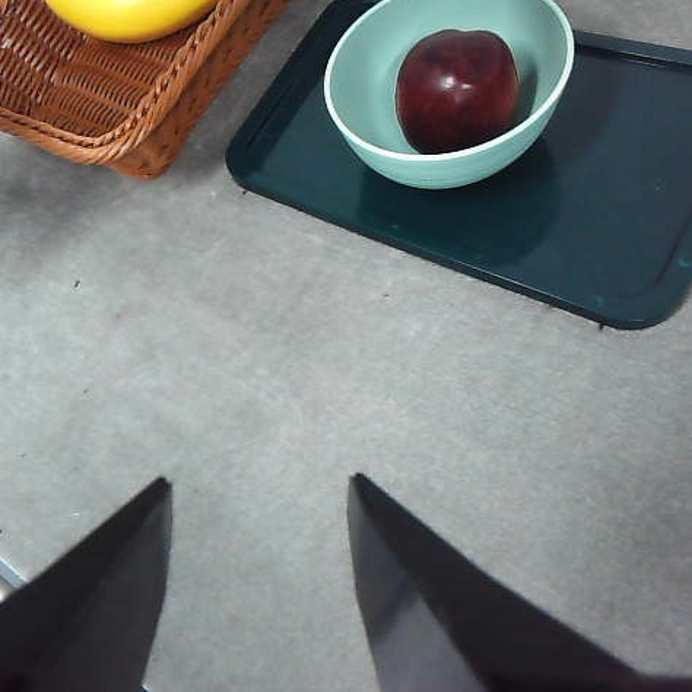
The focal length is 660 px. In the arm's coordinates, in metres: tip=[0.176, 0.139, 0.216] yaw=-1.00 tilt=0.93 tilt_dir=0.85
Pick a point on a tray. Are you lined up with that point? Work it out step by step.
Tray: at (594, 212)
Where the gripper would land if lowered vertically: (413, 620)
Error right in the image: about 0.111 m
Error up in the image: about 0.186 m
Image right, in the arm's axes = (cos(yaw), sin(yaw)) = (cos(-1.00), sin(-1.00)) = (0.540, -0.841)
Image up, in the arm's axes = (-sin(yaw), cos(yaw)) = (0.841, 0.540)
Move = error right * image right + error up * image up = 0.111 * (0.540, -0.841) + 0.186 * (0.841, 0.540) = (0.216, 0.007) m
Goal = tip + move = (0.176, 0.139) + (0.216, 0.007) = (0.392, 0.146) m
Distance to move = sqrt(0.216^2 + 0.007^2) = 0.216 m
Lined up (within 0.02 m)? 0.216 >= 0.02, so no
